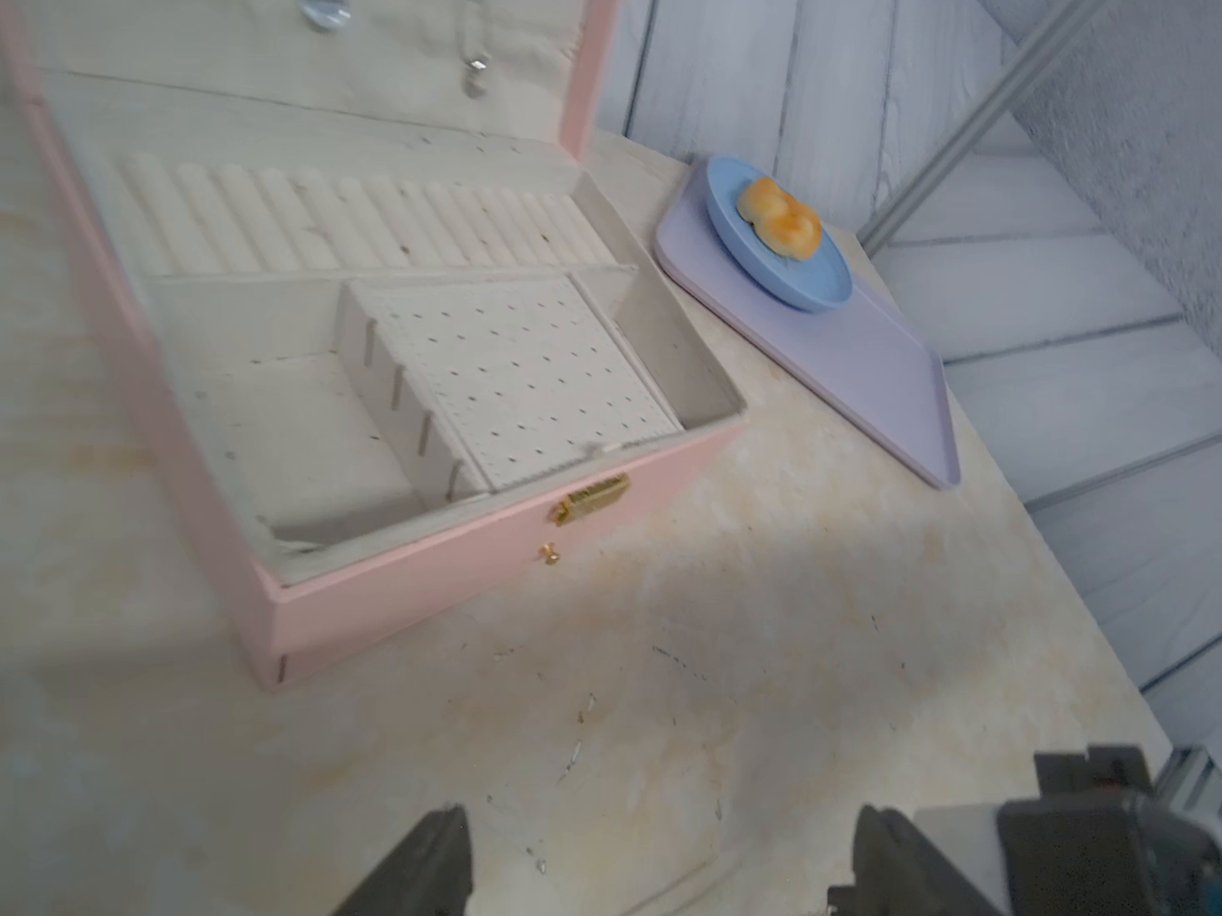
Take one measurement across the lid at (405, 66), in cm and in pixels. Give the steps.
Real size ~ 21.9 cm
Opposite edges: (41, 66), (602, 66)
Size in pixels = 602 - 41 = 561 px
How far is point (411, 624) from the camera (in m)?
0.229
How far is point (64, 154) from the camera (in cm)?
16.3
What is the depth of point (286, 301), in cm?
20.2
